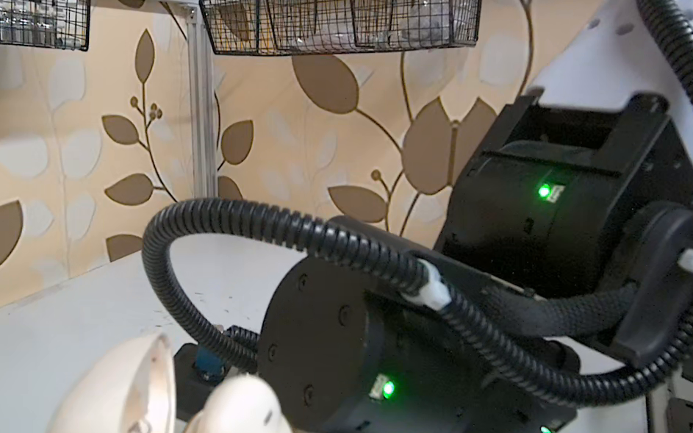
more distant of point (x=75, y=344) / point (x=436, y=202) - Point (x=436, y=202).
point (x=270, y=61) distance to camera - 34.7 inches.
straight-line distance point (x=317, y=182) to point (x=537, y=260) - 27.6 inches.
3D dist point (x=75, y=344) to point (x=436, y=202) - 21.9 inches.
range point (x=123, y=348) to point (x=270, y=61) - 33.7 inches.
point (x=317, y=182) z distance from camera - 35.2 inches.
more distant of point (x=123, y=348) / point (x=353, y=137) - Point (x=353, y=137).
